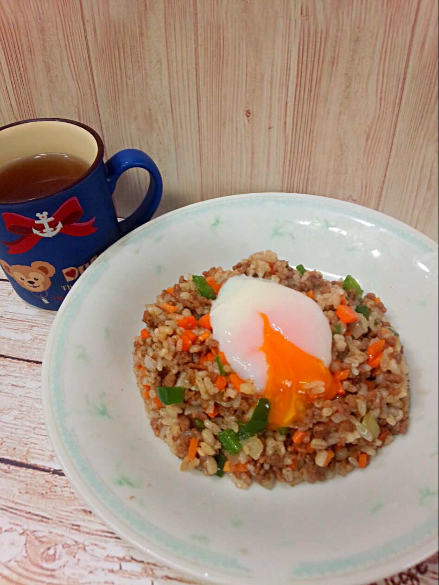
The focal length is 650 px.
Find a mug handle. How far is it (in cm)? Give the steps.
Position in the image: (153, 189)
Opposite edges: (129, 148), (143, 223)
Span in pixels = sqrt((143 - 129)^2 + (223 - 148)^2) = 76 px
Actual span ≈ 4.9 cm
Distance from the camera = focal length * actual span / span in pixels = 650 * 4.9 / 76 = 41.9 cm
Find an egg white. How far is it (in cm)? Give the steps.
Position in the image: (250, 323)
Opposite edges: (210, 316), (331, 333)
Span in pixels = sqrt((331 - 210)^2 + (333 - 316)^2) = 122 px
Actual span ≈ 6.8 cm
Distance from the camera = focal length * actual span / span in pixels = 650 * 6.8 / 122 = 36.2 cm
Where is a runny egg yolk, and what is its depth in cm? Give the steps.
Position in the image: (291, 377)
Opposite edges: (263, 313), (298, 413)
Span in pixels = sqrt((298 - 263)^2 + (413 - 313)^2) = 106 px
Actual span ≈ 5.7 cm
Distance from the camera = focal length * actual span / span in pixels = 650 * 5.7 / 106 = 35.0 cm
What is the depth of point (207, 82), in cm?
42.2
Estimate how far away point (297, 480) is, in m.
0.342
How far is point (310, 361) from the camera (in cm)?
34.8
